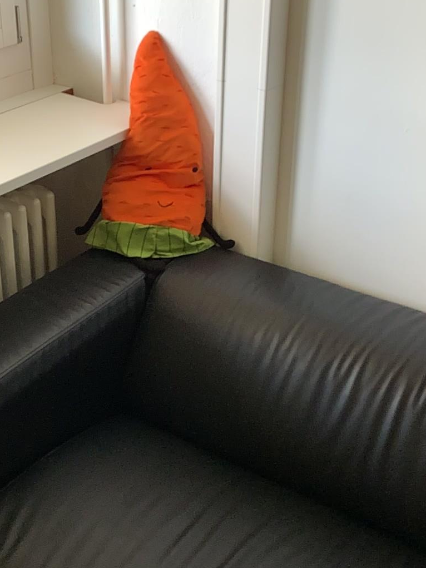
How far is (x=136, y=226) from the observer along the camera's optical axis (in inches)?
76.6

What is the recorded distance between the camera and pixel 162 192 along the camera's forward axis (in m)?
1.96

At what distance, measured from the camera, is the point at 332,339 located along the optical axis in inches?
69.0

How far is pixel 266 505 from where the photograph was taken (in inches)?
67.6

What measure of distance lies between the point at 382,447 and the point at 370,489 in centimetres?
8

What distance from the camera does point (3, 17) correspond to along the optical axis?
6.83 feet

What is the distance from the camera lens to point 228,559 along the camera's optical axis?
1.55 metres

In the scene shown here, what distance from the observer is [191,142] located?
1.99m

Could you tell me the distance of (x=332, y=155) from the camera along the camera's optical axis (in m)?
1.86

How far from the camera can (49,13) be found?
6.92 ft

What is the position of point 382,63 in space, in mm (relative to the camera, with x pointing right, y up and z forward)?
(326, 424, 1707)

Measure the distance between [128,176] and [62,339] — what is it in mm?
403

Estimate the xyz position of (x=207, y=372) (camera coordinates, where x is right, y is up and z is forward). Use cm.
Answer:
(-1, -18, 182)

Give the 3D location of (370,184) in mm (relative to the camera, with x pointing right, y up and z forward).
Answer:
(322, 206, 1839)
